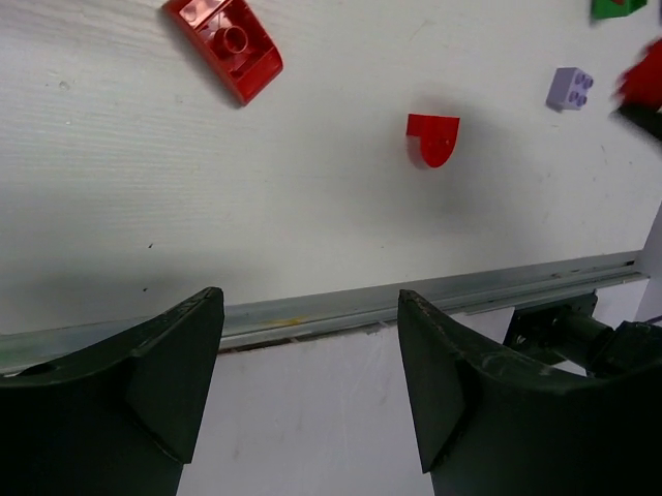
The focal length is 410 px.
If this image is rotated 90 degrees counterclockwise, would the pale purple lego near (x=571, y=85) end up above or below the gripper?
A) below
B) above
B) above
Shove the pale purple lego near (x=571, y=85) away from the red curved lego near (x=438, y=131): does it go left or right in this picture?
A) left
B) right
B) right
